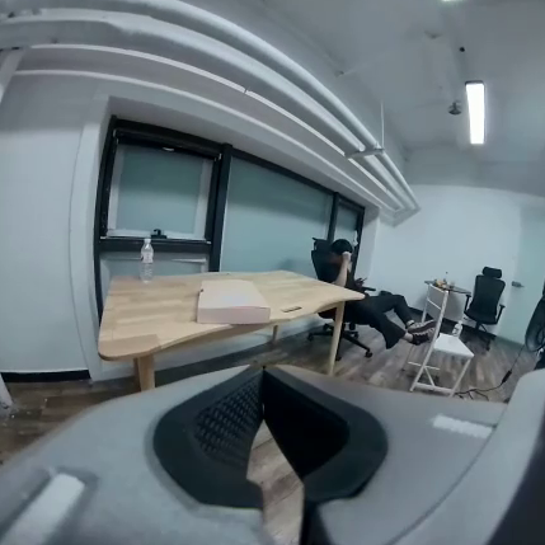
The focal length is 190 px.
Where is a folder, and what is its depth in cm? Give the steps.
Position in the image: (231, 304)
Edge pixels: (198, 302), (266, 302)
Size in the image = 266 - 198 = 68 px
Physical size ≈ 23.2 cm
Distance = focal length · physical size / size in the image = 190 · 23.2 / 68 = 64.8 cm
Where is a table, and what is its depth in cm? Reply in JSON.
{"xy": [150, 325], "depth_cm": 52.8}
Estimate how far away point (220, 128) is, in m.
1.200
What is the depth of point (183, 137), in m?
1.256
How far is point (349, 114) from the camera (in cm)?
112.7
